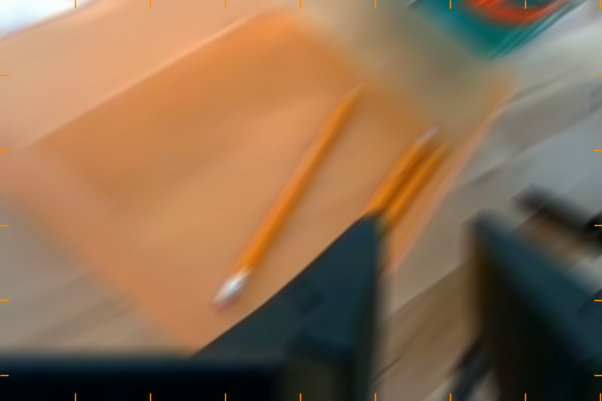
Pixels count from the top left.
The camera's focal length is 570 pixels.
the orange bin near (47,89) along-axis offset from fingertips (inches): 6.5
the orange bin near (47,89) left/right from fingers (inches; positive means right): -6.7
